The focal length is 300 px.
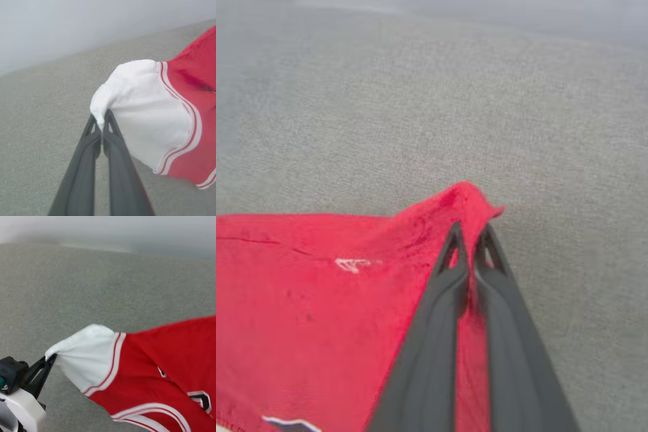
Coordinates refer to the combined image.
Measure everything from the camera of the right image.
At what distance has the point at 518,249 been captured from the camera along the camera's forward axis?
0.725 feet

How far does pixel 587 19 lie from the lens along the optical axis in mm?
389

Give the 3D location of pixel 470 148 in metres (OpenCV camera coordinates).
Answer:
(0.033, -0.059, 0.252)

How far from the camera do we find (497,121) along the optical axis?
0.25 m

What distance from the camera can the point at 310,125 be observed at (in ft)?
0.99

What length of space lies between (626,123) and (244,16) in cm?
47.8

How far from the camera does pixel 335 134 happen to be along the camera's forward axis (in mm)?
291

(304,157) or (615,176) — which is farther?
(304,157)

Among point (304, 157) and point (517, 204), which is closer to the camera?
point (517, 204)

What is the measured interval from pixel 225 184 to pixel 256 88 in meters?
0.11

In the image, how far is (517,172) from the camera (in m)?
0.24

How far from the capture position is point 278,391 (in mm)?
205

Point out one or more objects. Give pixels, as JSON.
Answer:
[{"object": "garment", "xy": [283, 287]}]

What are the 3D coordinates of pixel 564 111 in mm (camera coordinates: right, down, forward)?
(116, -92, 242)

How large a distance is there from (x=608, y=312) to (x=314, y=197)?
0.856 feet

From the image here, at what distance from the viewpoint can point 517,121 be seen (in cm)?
24.9
